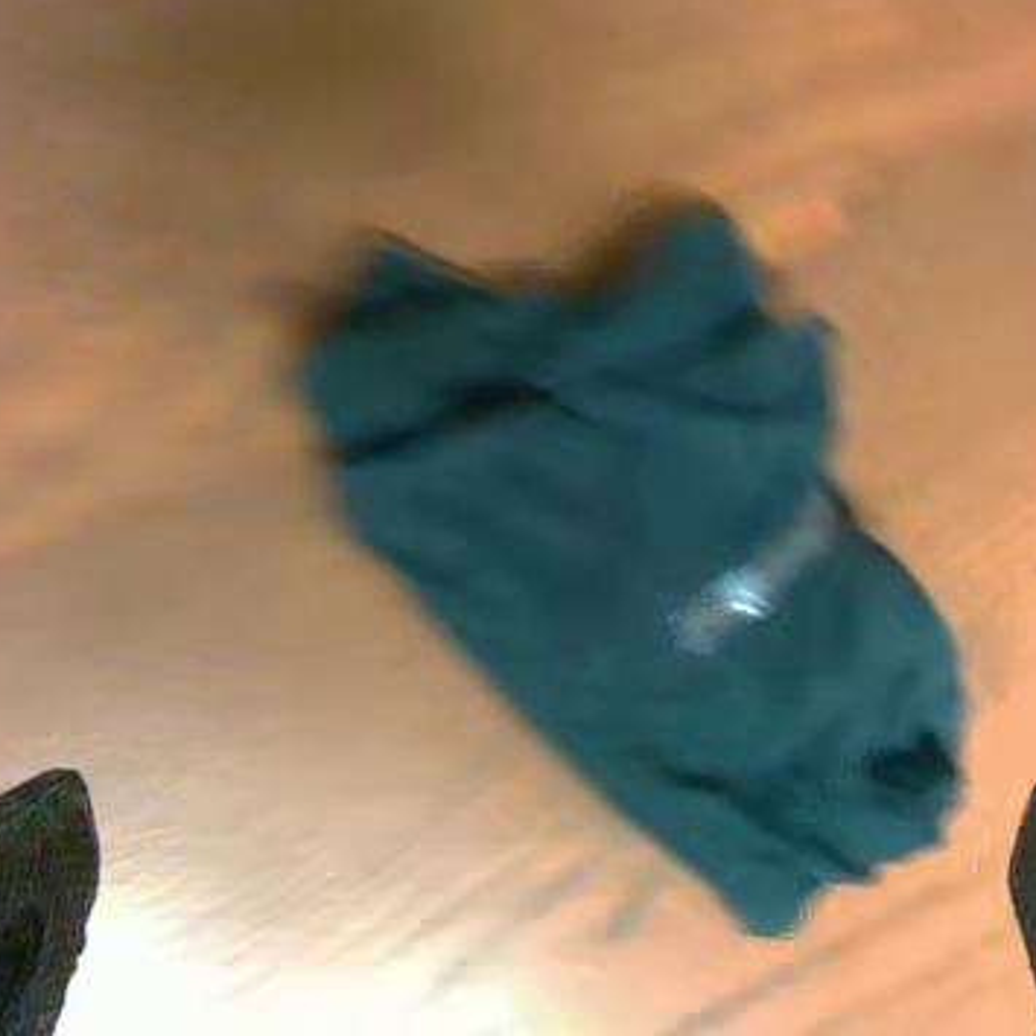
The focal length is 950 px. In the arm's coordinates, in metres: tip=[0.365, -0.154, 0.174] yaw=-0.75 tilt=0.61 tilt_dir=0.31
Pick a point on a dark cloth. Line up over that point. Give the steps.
Dark cloth: at (576, 436)
Going straight down, the gripper lands at: (340, 689)
Offset right in the image: about 0.068 m
Offset up in the image: about 0.075 m
Image right, in the arm's axes = (cos(yaw), sin(yaw)) = (cos(-0.75), sin(-0.75)) = (0.732, -0.682)
Image up, in the arm's axes = (-sin(yaw), cos(yaw)) = (0.682, 0.732)
Move = offset right * image right + offset up * image up = 0.068 * (0.732, -0.682) + 0.075 * (0.682, 0.732) = (0.101, 0.009) m
New position = tip + move = (0.365, -0.154) + (0.101, 0.009) = (0.466, -0.145) m
Distance to move = sqrt(0.101^2 + 0.009^2) = 0.101 m
Lined up before the move (within 0.02 m)? 0.101 >= 0.02, so no
